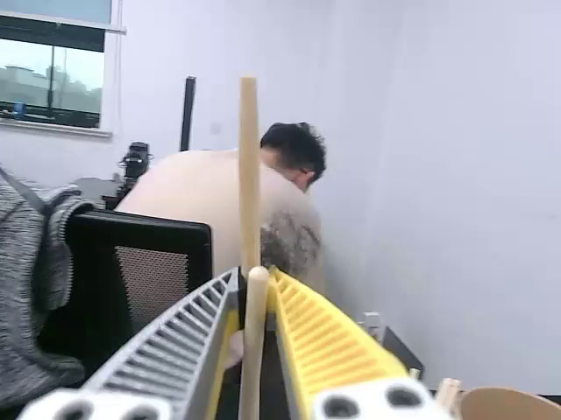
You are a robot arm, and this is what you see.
- true distance the spot at (x=134, y=376) to the spot at (x=177, y=353) (metres): 0.01
- viewer distance to the spot at (x=134, y=376) (metres): 0.08
- the spot at (x=195, y=346) distance from viewpoint (metres): 0.09
- the spot at (x=177, y=353) z-depth (metres): 0.09
- camera depth of the spot at (x=155, y=355) (metres): 0.09
- camera depth of the spot at (x=124, y=378) (metres): 0.08
- depth to the spot at (x=194, y=339) (metres): 0.10
- the spot at (x=188, y=367) depth value (metres): 0.09
